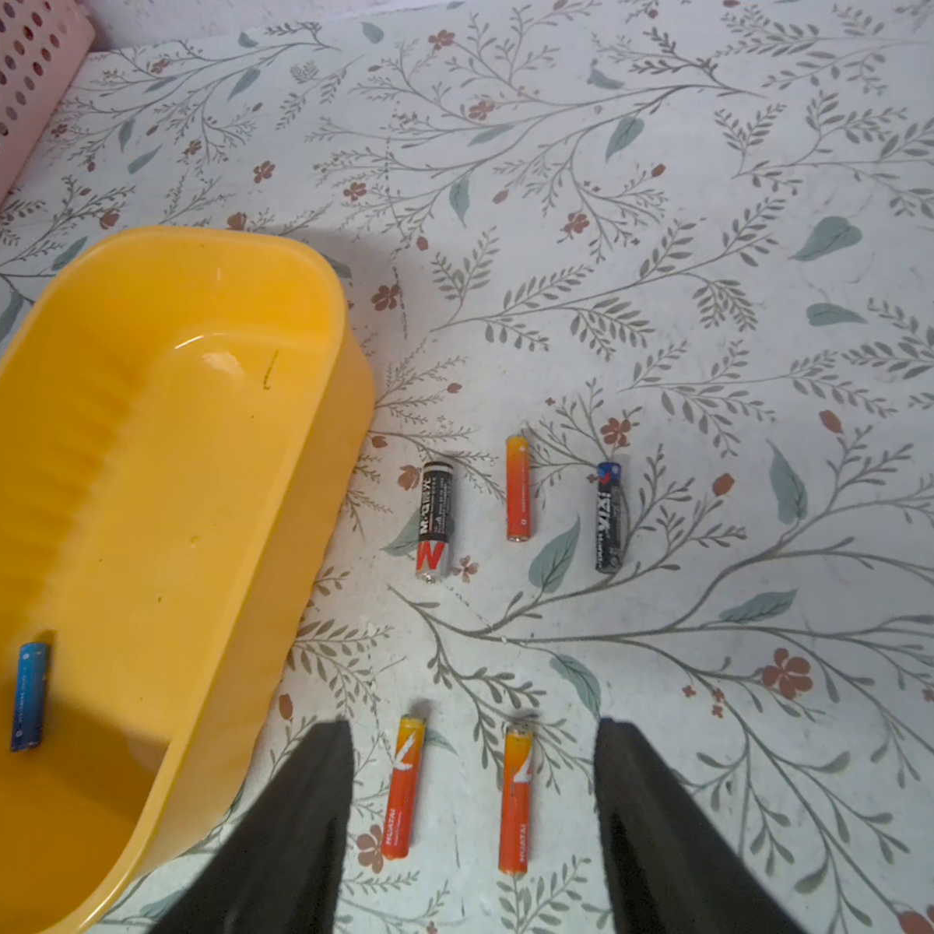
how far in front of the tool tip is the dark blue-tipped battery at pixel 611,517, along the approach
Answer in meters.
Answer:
0.118m
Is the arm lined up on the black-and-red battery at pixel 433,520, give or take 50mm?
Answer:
yes
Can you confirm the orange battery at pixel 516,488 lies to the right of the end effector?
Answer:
yes
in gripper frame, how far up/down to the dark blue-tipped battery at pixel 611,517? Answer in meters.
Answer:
0.027m down
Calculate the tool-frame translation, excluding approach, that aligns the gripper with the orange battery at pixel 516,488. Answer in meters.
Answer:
0.018m right, 0.024m down
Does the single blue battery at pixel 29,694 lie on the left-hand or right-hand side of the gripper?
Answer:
left
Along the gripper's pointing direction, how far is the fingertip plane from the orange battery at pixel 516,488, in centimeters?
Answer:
13.4cm
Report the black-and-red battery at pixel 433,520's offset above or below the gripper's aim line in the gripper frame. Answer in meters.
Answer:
0.035m down
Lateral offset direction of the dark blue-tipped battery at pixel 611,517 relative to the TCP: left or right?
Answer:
right
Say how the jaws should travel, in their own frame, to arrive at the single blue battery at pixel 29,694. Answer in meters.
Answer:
0.204m left, 0.110m down, 0.105m forward
